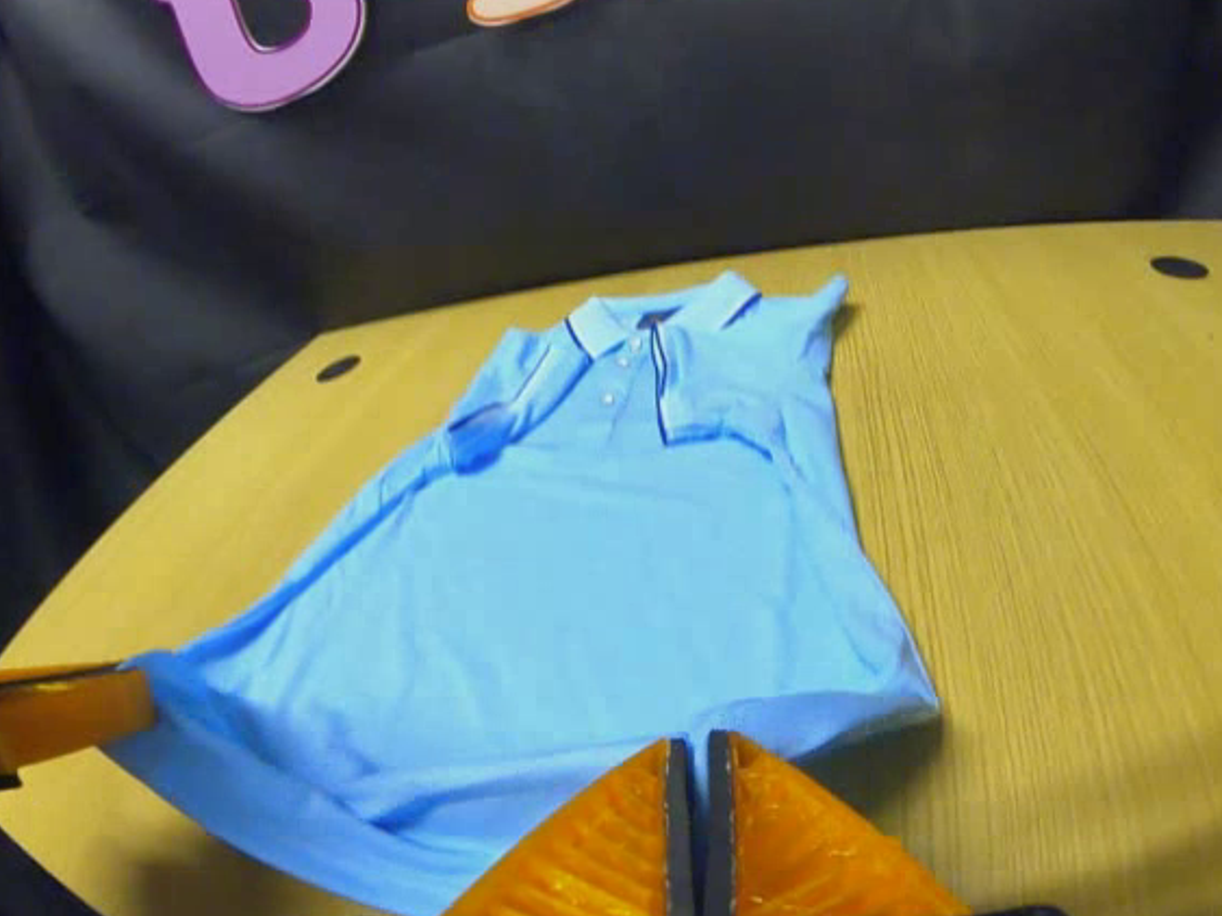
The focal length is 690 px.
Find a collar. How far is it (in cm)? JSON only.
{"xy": [600, 324], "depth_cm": 58.5}
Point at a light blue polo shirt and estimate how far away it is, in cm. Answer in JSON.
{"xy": [580, 591], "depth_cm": 33.3}
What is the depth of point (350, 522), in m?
0.415
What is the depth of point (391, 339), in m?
0.711
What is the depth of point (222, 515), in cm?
47.3
